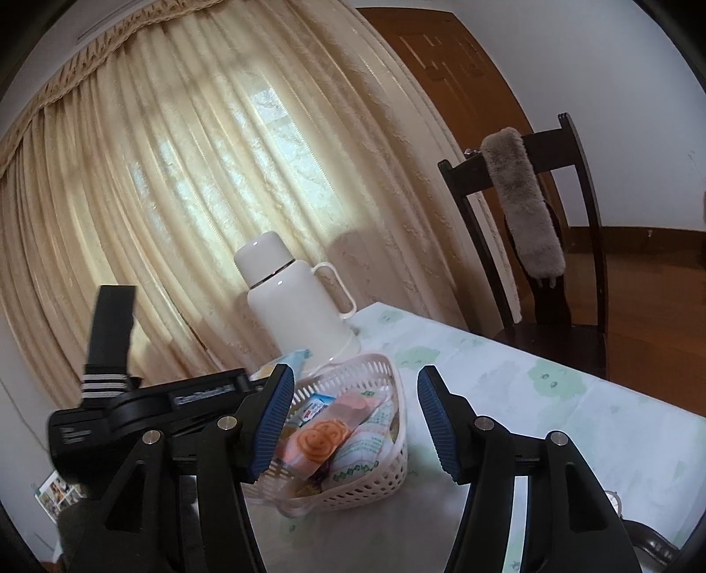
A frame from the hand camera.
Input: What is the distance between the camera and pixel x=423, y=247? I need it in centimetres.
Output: 111.3 centimetres
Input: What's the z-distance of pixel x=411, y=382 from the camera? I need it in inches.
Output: 12.3 inches
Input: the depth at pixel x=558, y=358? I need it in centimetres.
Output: 52.8 centimetres
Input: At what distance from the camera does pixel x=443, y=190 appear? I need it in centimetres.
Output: 101.7 centimetres
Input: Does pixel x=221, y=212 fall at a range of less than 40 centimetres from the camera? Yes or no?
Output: no
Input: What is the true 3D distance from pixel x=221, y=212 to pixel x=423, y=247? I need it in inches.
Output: 31.8 inches
